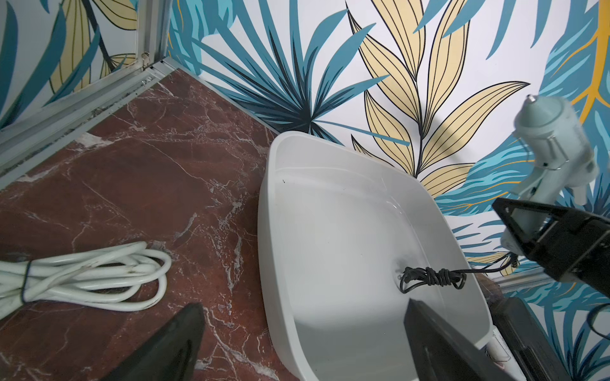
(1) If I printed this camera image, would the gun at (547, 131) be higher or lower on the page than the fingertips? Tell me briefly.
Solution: In the camera image, the gun at (547, 131) appears higher than the fingertips.
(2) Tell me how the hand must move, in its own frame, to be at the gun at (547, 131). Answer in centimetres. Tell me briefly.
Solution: You'd move 27.7 centimetres right, 3.3 centimetres up and 18.1 centimetres forward.
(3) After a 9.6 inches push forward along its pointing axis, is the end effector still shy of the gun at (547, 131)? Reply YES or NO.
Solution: NO
